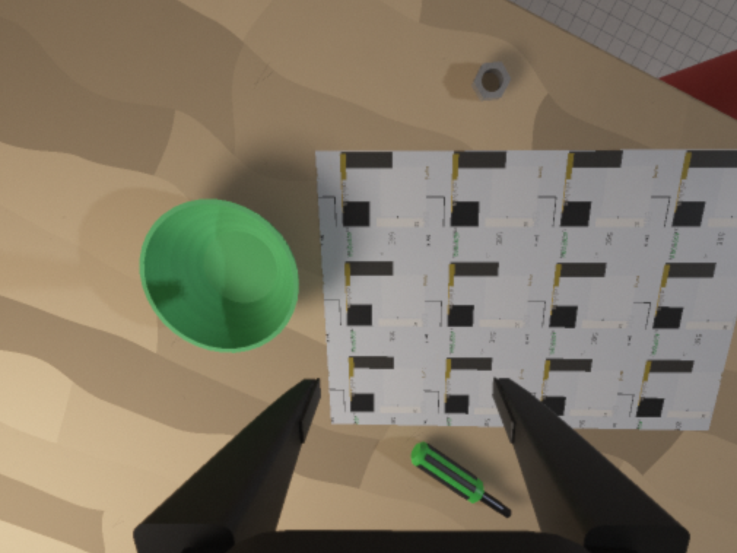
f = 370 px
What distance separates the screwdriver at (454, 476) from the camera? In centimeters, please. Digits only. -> 28.7
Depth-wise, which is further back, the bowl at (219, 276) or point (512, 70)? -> bowl at (219, 276)
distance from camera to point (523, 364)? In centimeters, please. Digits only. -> 27.3
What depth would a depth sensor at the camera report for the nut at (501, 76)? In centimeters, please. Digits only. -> 21.6
